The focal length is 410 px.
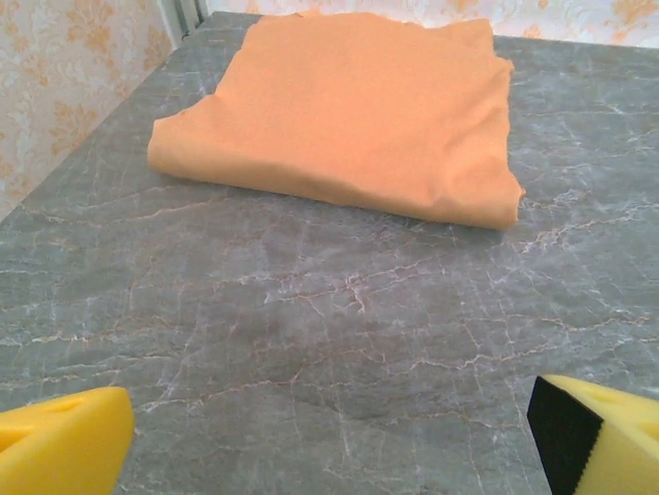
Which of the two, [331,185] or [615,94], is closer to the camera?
[331,185]

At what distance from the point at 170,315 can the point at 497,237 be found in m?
0.179

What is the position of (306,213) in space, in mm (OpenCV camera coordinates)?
(-11, -20, 241)

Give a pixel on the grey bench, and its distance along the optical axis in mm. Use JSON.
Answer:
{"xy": [340, 310], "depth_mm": 200}

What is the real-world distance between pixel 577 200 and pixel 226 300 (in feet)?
0.689

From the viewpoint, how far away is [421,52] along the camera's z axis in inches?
11.27

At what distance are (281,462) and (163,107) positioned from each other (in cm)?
27.4

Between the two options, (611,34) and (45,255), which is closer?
(45,255)

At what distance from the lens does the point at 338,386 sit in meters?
0.177

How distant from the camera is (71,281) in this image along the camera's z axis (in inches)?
8.62

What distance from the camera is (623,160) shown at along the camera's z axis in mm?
257

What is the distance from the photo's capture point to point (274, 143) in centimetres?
23.7

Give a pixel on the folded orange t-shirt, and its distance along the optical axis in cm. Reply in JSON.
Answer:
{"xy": [350, 103], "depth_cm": 25.8}

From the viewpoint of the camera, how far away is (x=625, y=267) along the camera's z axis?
0.683ft

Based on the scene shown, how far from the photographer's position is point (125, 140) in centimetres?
29.3

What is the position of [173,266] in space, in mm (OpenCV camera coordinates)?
(-83, 10, 222)

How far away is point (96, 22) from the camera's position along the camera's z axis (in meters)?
0.352

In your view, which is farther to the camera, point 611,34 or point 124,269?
point 611,34

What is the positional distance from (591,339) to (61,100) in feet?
1.340
